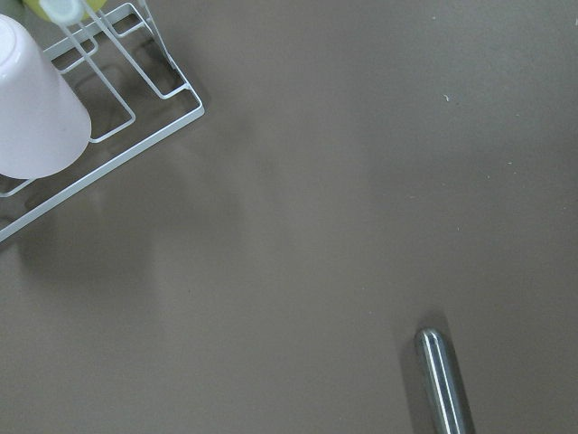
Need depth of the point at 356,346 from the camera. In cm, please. around 35.0 cm
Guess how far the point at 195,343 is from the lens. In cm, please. around 34.7 cm
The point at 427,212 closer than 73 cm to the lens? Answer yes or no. yes
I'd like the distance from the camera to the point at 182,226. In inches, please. around 14.4 in
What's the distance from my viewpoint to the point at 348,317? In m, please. around 0.355 m
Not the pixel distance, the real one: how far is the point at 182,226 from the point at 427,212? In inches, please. around 8.5 in
